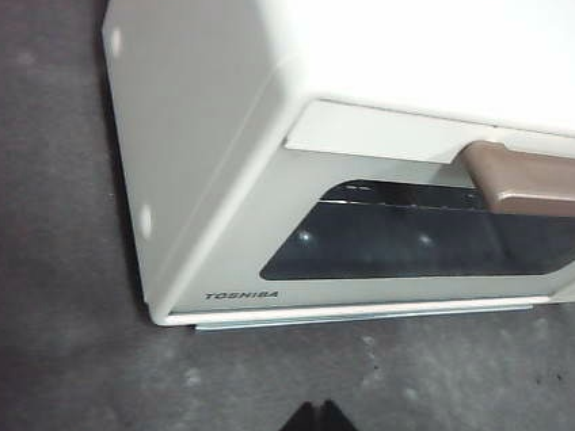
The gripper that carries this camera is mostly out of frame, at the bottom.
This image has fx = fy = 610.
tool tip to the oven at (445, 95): 128 millimeters
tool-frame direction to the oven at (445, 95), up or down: up
